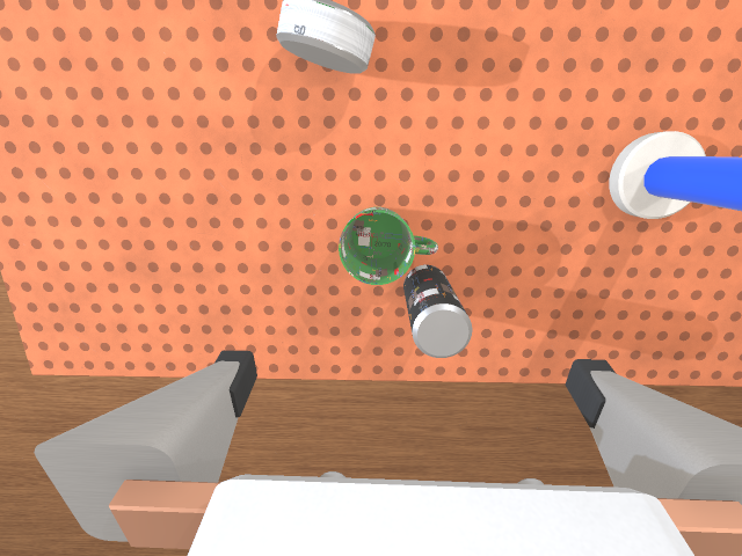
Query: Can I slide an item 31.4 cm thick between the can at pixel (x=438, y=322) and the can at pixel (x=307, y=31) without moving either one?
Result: No
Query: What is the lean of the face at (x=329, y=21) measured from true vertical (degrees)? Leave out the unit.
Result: 79
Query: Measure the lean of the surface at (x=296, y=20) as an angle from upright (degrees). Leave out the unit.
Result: 62
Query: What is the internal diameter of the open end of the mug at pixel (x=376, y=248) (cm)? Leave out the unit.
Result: 7.1
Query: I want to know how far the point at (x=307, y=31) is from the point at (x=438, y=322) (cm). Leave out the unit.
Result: 26.4
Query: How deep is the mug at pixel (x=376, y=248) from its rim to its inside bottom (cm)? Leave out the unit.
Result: 7.4
